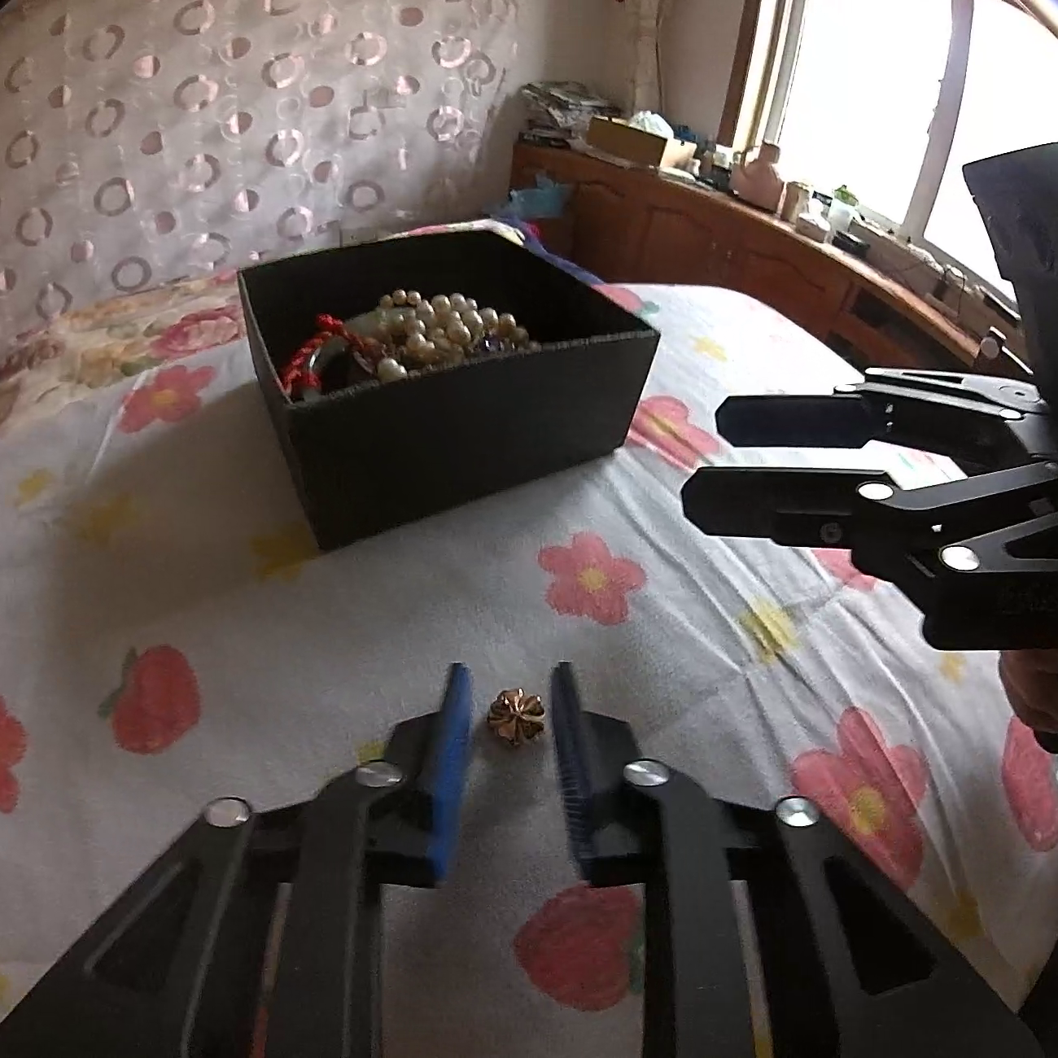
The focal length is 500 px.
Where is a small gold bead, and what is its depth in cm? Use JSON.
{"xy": [515, 714], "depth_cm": 12.4}
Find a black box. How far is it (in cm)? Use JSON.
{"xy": [448, 383], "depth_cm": 12.9}
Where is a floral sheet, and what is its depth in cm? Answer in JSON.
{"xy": [676, 619], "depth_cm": 15.4}
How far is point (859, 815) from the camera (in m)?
0.114
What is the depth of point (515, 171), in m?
1.683
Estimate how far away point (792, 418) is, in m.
0.145
